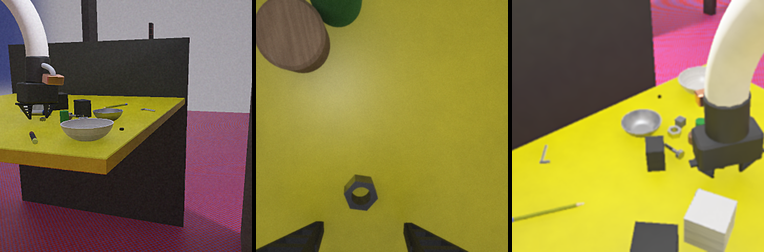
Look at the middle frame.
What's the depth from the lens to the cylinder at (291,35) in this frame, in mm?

About 73 millimeters.

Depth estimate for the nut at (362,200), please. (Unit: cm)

About 11.0 centimeters.

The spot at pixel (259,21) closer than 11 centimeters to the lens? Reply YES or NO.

YES.

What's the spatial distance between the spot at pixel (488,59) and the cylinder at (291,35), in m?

About 0.097 meters.

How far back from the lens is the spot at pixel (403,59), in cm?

About 10.3 centimeters.

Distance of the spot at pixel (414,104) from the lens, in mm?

About 108 millimeters.

